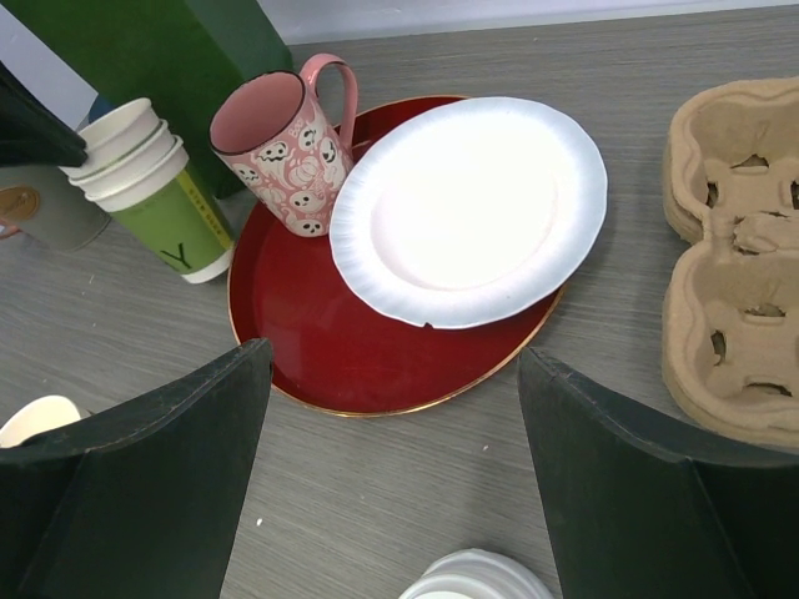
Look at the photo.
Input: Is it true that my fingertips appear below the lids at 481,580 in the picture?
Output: No.
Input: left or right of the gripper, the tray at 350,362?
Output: The tray at 350,362? left.
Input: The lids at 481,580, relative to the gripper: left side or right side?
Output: Right, I think.
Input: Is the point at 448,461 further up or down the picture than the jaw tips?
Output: In the picture, the point at 448,461 appears further down.
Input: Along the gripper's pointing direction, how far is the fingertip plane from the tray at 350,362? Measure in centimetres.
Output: Approx. 12.4 cm.
